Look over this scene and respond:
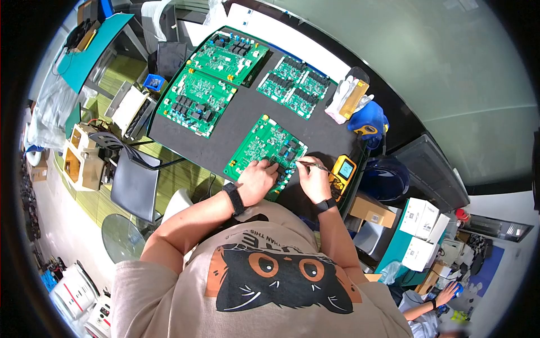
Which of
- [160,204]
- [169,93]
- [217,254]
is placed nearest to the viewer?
[217,254]

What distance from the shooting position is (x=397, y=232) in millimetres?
773

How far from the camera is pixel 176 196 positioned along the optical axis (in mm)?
814

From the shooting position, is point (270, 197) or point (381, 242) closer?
point (270, 197)

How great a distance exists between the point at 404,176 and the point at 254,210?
0.751m

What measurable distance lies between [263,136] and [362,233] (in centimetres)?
109.2

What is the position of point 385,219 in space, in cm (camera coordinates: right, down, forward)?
(51.5, 23.9, 72.5)

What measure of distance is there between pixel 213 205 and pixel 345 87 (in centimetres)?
51.4

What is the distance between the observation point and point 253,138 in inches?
18.87

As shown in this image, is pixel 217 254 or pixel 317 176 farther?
pixel 317 176

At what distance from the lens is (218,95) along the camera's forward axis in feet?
1.464

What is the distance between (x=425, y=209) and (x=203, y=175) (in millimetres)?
1493

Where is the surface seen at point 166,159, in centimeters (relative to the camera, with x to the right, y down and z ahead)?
(-90.1, -9.1, 112.3)

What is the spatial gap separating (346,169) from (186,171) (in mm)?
1168

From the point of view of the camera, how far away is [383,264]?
76.9cm

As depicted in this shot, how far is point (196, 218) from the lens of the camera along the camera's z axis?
30.2cm

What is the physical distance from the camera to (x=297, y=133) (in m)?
0.517

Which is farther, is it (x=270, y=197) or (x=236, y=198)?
(x=270, y=197)

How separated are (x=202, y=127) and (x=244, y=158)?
152 millimetres

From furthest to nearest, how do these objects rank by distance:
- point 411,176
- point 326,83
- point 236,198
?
point 411,176 → point 326,83 → point 236,198

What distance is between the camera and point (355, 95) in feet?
1.619

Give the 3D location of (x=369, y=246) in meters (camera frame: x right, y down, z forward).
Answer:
(0.618, 0.529, 1.029)

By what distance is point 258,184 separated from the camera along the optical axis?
0.379m
